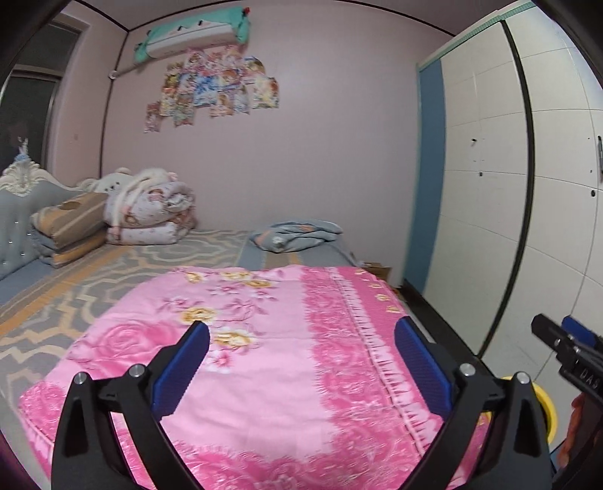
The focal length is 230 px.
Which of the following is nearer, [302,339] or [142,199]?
[302,339]

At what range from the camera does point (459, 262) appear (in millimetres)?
1165

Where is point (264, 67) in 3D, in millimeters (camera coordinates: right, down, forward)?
(-301, -1519, 1381)

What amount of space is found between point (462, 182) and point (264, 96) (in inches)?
60.82

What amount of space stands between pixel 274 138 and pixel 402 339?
5.863 ft

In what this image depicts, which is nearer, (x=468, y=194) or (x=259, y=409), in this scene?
(x=259, y=409)

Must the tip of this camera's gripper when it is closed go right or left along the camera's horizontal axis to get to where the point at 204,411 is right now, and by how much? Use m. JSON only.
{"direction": "left", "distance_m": 0.164}

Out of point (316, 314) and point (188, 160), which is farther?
point (188, 160)

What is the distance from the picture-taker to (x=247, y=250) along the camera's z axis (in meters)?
1.32

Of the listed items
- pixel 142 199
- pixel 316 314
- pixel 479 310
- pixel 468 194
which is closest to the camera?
pixel 316 314

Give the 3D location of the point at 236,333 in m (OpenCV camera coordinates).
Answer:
(-0.158, 0.185, 0.526)

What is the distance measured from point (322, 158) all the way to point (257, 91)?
767 millimetres

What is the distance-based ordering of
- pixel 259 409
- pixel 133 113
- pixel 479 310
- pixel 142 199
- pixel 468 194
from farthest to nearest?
pixel 133 113 → pixel 142 199 → pixel 468 194 → pixel 479 310 → pixel 259 409

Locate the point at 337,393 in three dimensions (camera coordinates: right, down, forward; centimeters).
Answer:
(6.7, 25.3, 37.1)

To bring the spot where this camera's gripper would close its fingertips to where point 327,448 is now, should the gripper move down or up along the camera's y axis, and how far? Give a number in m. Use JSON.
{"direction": "down", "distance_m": 0.247}

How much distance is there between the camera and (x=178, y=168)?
64.70 inches

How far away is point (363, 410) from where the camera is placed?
325 mm

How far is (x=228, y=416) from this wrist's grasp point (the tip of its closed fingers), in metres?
0.31

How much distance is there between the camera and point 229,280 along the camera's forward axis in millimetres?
825

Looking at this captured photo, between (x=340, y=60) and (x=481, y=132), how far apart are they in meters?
1.24

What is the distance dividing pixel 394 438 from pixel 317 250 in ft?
3.74

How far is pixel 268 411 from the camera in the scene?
0.33 meters

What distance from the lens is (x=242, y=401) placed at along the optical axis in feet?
1.12

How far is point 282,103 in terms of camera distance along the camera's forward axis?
1502 mm

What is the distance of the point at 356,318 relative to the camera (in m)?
0.62

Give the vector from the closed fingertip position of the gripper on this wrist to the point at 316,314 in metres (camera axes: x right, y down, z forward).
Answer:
(0.043, 0.126, 0.499)

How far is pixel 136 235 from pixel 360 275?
138.2 cm
